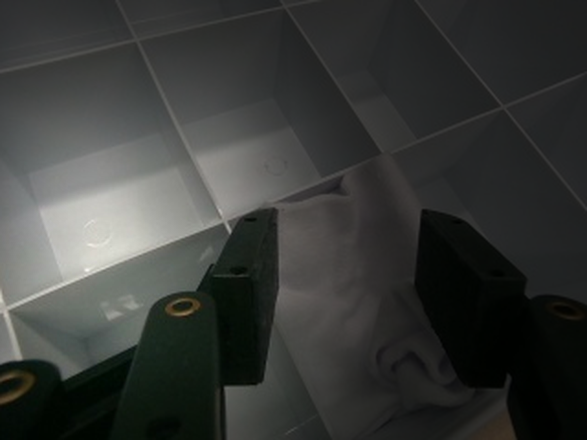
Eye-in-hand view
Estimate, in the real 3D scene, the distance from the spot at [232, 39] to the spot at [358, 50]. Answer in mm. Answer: 116
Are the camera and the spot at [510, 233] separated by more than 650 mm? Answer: No.
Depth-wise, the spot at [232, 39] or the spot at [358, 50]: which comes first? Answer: spot at [232, 39]
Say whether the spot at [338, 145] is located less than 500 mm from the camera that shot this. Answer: Yes.
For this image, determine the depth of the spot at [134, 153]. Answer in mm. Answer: 270
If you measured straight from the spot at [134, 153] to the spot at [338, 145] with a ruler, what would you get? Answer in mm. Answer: 136
